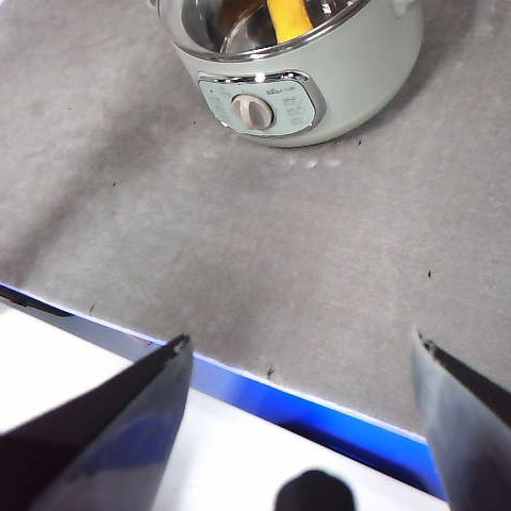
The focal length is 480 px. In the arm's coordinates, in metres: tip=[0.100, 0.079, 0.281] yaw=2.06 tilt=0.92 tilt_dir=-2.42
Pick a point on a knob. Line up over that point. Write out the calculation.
Knob: at (256, 114)
Going straight down, the gripper lands at: (413, 471)
Gap right in the picture ~ -0.104 m
Gap up in the picture ~ 0.289 m
Picture right, in the arm's axes = (cos(yaw), sin(yaw)) = (cos(2.06), sin(2.06)) = (-0.470, 0.883)
Picture up, in the arm's axes = (-sin(yaw), cos(yaw)) = (-0.883, -0.470)
Move = gap right * picture right + gap up * picture up = -0.104 * (-0.470, 0.883) + 0.289 * (-0.883, -0.470) = (-0.206, -0.228) m
Goal = tip + move = (0.100, 0.079) + (-0.206, -0.228) = (-0.106, -0.149) m
Length of the move = sqrt((-0.206)**2 + (-0.228)**2) = 0.307 m
Lined up before moving (within 0.02 m)? 0.307 >= 0.02, so no
